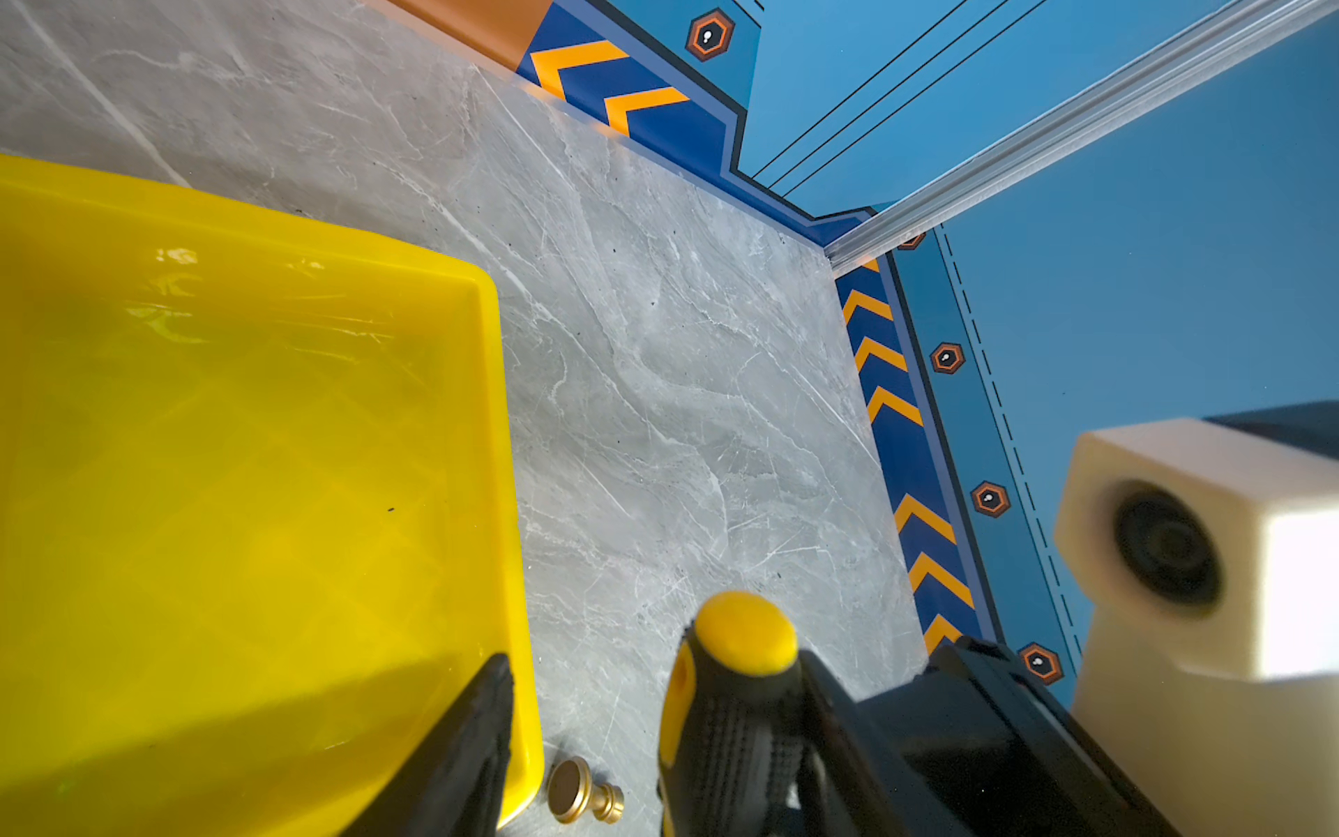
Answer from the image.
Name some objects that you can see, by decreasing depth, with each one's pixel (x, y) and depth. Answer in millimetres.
1. brass knob: [572, 790]; 263 mm
2. yellow plastic tray: [259, 534]; 219 mm

